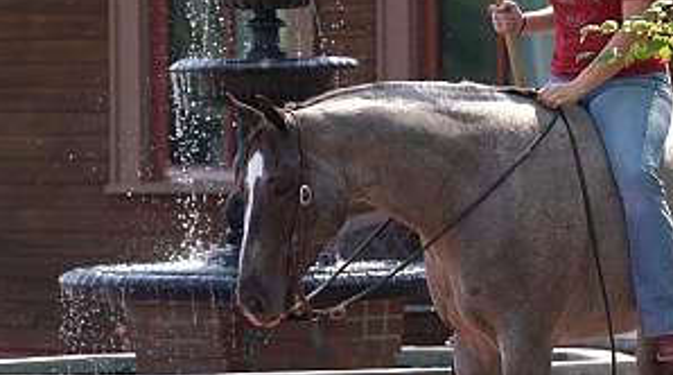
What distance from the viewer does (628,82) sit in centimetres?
933

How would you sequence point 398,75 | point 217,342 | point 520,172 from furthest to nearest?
point 398,75, point 217,342, point 520,172

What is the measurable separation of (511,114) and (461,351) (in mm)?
757

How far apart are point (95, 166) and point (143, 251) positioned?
2.27 feet

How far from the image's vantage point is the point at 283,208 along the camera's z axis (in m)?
8.80

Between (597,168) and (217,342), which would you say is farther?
(217,342)

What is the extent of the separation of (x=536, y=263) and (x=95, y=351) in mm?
10310

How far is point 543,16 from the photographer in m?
9.72

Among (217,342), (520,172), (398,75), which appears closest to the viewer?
(520,172)

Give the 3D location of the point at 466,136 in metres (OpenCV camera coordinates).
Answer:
(0.40, -0.16, 9.14)

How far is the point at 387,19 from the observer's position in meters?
18.3

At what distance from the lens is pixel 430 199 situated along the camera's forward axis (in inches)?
357

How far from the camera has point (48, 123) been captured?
768 inches

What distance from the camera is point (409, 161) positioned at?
29.7 ft

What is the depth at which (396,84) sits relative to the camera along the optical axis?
9326 millimetres

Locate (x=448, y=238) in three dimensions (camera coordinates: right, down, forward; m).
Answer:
(0.34, 0.16, 9.08)

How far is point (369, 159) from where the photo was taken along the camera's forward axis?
901cm

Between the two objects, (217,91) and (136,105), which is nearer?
(217,91)

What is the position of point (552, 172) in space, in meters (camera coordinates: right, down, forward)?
(0.67, -0.05, 9.20)

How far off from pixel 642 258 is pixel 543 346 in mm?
428

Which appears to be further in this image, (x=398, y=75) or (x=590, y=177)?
(x=398, y=75)

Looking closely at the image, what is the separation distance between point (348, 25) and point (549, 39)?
1.32m

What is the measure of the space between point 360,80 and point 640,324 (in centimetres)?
918
